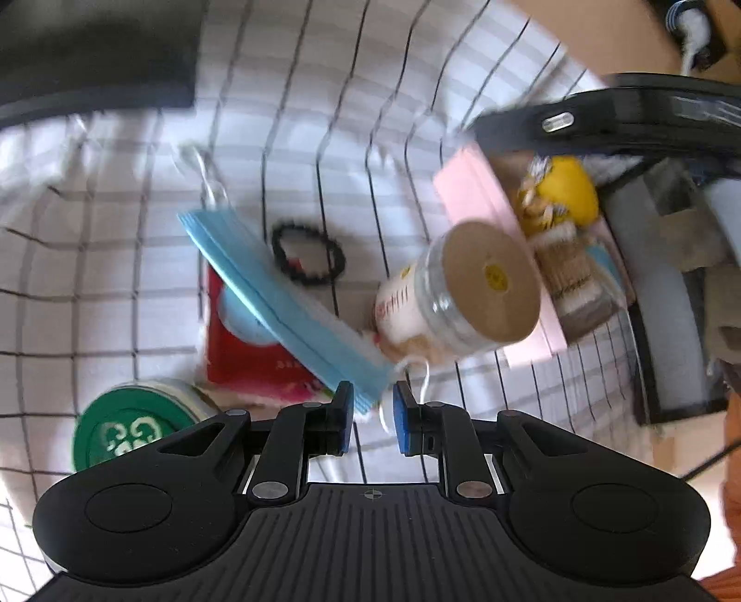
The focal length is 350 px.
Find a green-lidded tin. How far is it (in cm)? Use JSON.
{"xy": [132, 415], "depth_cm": 11.0}
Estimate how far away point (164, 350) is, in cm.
18.8
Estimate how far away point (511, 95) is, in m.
0.32
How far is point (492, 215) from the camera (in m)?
0.28
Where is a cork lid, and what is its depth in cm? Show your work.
Position in the image: (492, 283)
Edges: (460, 223), (525, 338)
Span in the image = √((525 - 460)² + (338 - 223)²) = 132 px
Actual span ≈ 7.3 cm
Depth = focal length × actual span / span in the image = 350 × 7.3 / 132 = 19.4 cm
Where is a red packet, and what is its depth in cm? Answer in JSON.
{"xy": [245, 360], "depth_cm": 18.5}
